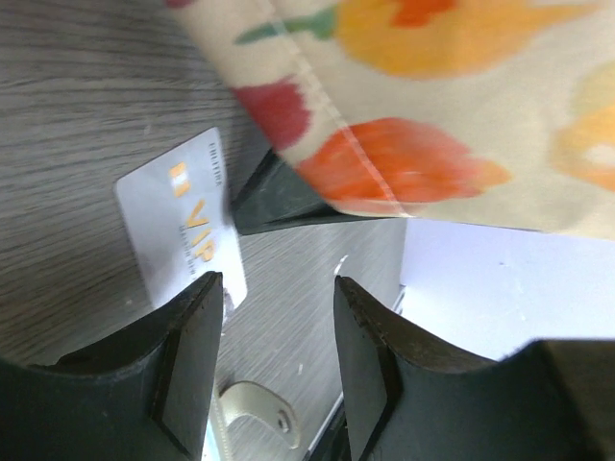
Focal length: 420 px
The point at [210, 231] lies at roughly 16.8 centimetres from the camera.
From the lens, the point at [184, 430] is about 8.9 centimetres away.
Between the point at [279, 167] and the point at [487, 342], the nearer to the camera turns out to be the point at [279, 167].
